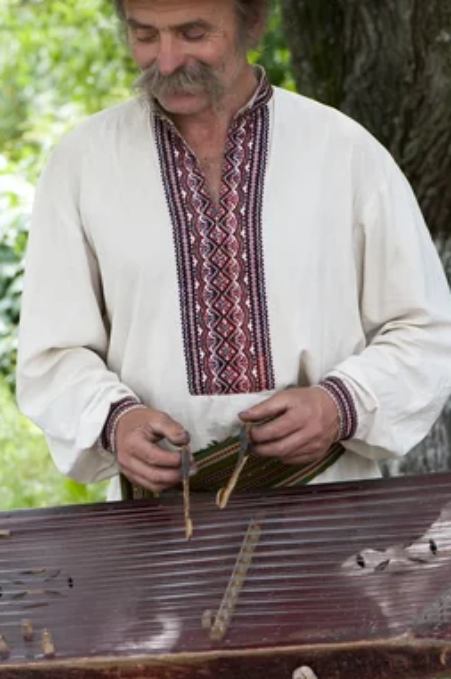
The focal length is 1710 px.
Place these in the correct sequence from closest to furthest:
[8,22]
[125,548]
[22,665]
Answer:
[22,665] → [125,548] → [8,22]

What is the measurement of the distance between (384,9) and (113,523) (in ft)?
9.93

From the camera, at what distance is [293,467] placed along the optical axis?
3140 millimetres

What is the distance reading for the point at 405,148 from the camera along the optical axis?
515cm

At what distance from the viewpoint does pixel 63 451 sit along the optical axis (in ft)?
10.3

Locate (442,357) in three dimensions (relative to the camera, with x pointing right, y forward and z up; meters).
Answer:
(0.41, 3.22, -0.03)

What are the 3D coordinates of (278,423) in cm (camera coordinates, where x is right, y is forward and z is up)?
(9, 296, -14)

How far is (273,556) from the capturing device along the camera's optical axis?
105 inches

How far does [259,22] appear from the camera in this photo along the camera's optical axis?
328cm

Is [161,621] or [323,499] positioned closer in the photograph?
[161,621]

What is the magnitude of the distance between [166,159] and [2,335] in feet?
17.6

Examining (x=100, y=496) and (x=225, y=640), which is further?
(x=100, y=496)

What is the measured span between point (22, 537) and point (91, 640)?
0.57 metres

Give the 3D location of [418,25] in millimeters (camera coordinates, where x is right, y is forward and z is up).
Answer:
(556, 4903, 906)

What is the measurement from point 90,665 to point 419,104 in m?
3.05

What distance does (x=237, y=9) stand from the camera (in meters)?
3.19

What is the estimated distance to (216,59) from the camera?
122 inches

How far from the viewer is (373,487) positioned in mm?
2996

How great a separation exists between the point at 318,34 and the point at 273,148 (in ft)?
8.36

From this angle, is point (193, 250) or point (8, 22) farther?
point (8, 22)

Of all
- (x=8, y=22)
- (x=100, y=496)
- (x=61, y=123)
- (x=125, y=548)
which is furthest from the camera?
(x=61, y=123)

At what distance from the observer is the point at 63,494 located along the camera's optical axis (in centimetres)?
671

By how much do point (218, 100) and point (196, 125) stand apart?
10 cm
